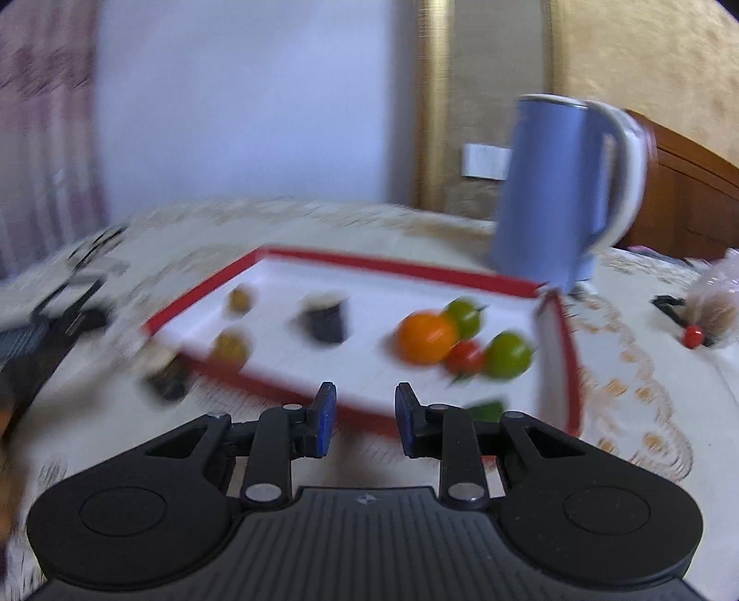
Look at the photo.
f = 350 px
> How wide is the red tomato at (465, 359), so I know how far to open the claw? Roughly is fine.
approx. 3cm
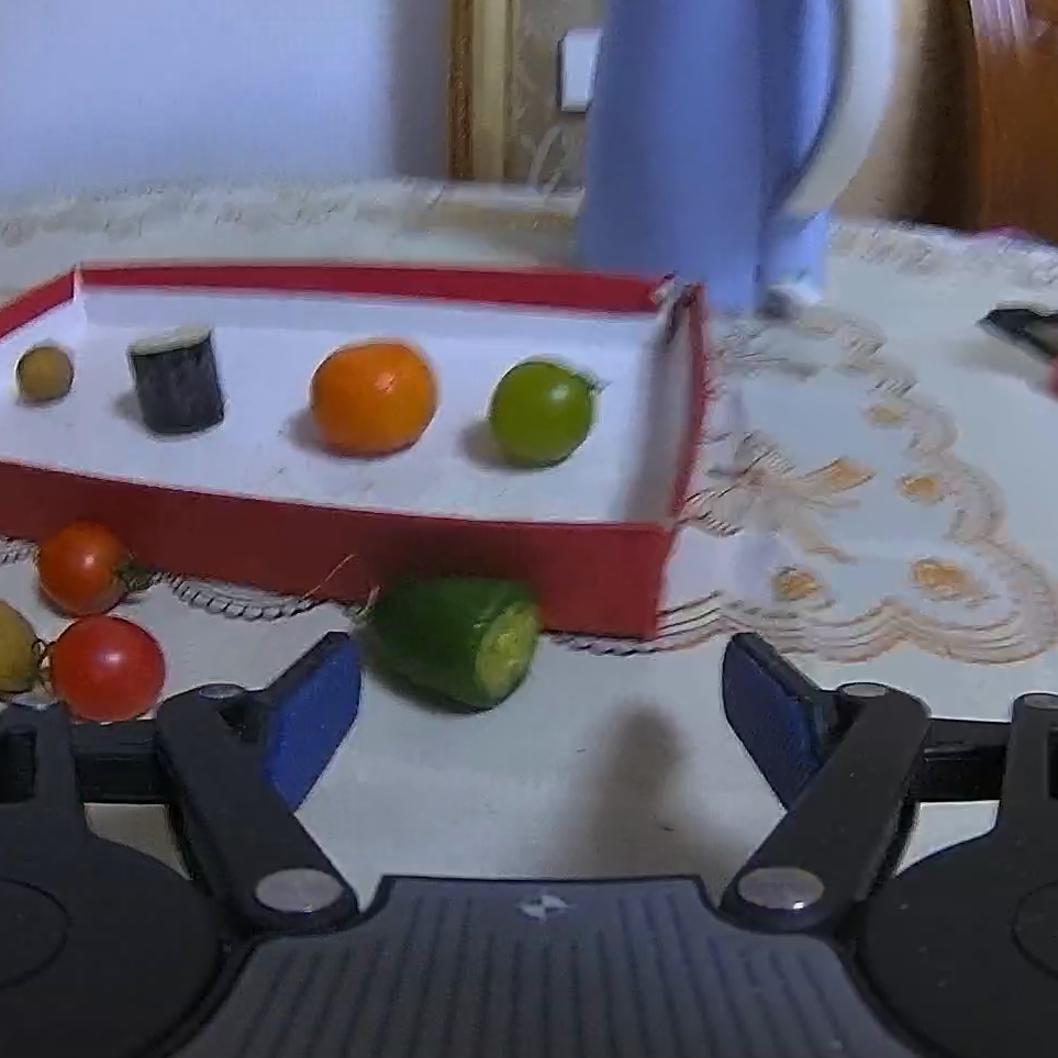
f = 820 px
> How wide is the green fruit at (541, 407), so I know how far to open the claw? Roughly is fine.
approx. 3cm
